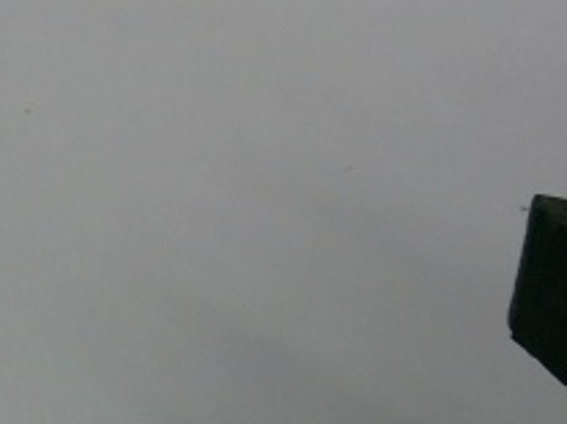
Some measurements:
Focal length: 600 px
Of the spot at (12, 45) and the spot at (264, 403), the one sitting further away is the spot at (12, 45).
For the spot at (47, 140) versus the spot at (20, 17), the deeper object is the spot at (20, 17).
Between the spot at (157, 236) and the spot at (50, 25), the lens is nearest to the spot at (157, 236).
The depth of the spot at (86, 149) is 10 inches.
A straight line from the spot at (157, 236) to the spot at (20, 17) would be 7 inches long.
